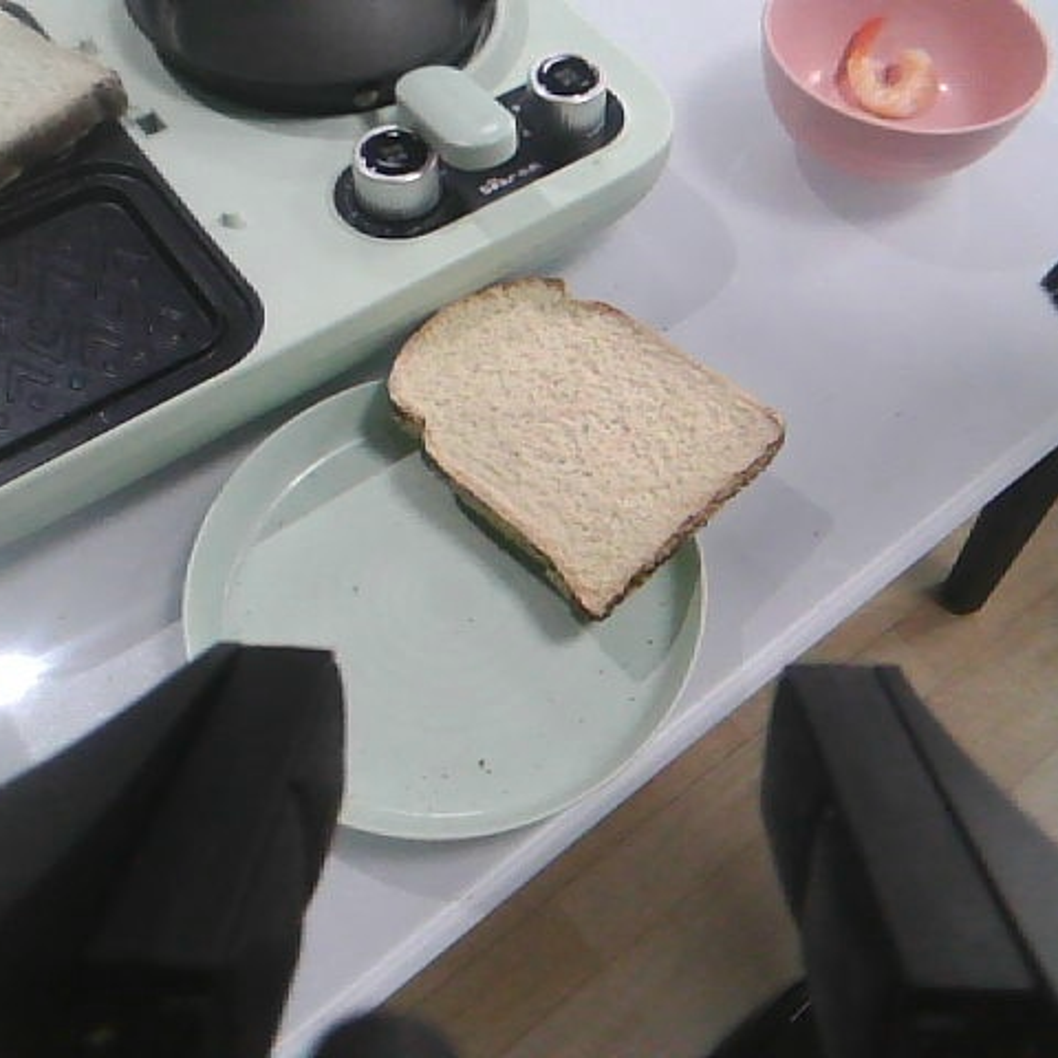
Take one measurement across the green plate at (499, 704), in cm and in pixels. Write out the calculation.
Actual size ≈ 17.6 cm
Edge pixels: (205, 525), (643, 744)
Size in pixels = √((643 − 205)² + (744 − 525)²) = 490 px
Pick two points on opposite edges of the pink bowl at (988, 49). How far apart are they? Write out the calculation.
Actual size ≈ 12.4 cm
Edge pixels: (768, 90), (1041, 90)
Size in pixels = 1041 − 768 = 273 px
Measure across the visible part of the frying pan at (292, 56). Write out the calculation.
Actual size ≈ 12.6 cm
Edge pixels: (162, 57), (463, 57)
Size in pixels = 463 − 162 = 301 px
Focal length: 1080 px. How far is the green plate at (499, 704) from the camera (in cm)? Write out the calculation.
Depth = focal length × actual size ÷ size in pixels = 1080 × 17.6 ÷ 490 = 38.8 cm
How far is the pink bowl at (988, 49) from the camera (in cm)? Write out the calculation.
Depth = focal length × actual size ÷ size in pixels = 1080 × 12.4 ÷ 273 = 49.1 cm
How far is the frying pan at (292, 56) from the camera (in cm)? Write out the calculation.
Depth = focal length × actual size ÷ size in pixels = 1080 × 12.6 ÷ 301 = 45.2 cm
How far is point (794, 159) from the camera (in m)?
0.55
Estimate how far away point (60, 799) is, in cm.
8.1
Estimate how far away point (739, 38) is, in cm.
59.5
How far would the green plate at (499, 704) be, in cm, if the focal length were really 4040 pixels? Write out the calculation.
Depth = focal length × actual size ÷ size in pixels = 4040 × 17.6 ÷ 490 = 145.1 cm
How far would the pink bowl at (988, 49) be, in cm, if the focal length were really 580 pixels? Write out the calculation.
Depth = focal length × actual size ÷ size in pixels = 580 × 12.4 ÷ 273 = 26.3 cm
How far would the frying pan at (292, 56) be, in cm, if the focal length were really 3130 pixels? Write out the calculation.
Depth = focal length × actual size ÷ size in pixels = 3130 × 12.6 ÷ 301 = 131.0 cm
